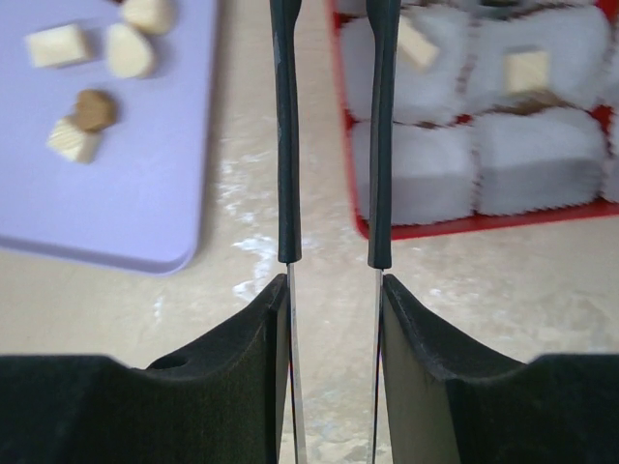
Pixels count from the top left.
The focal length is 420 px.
<question>Which of the two, the point at (594, 161) or the point at (112, 100), is further from the camera?</question>
<answer>The point at (112, 100)</answer>
<question>nearer the camera? the point at (19, 27) or the point at (49, 334)</question>
<answer>The point at (19, 27)</answer>
<question>What is the true 3D distance from the point at (235, 441) to the lilac plastic tray located at (145, 193)?</question>
<answer>About 28.8 centimeters</answer>
<question>From the camera, how far is the lilac plastic tray located at (145, 193)?</question>
<answer>About 32.3 centimeters</answer>
